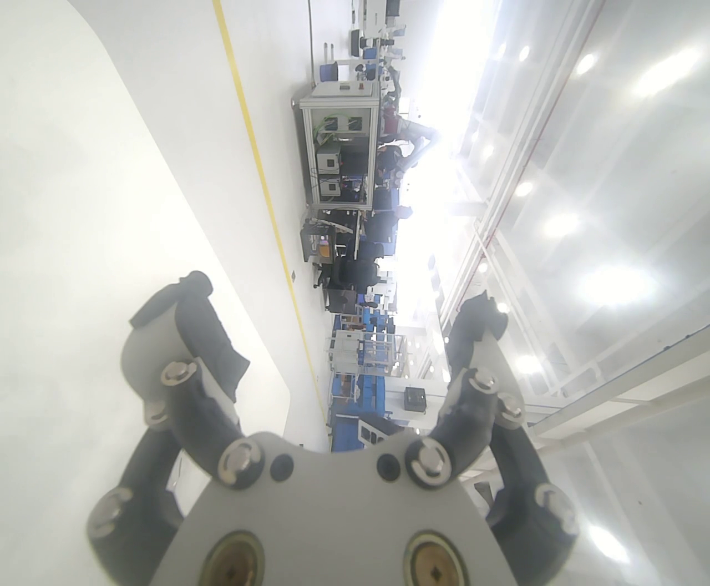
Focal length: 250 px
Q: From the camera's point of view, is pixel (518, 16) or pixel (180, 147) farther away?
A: pixel (518, 16)
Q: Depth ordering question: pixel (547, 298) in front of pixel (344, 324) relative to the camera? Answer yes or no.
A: yes
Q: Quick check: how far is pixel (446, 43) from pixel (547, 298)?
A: 6.11 meters
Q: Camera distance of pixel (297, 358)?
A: 3.33 meters
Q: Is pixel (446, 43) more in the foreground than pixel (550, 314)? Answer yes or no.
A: no
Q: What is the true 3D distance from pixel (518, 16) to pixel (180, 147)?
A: 7.69 meters
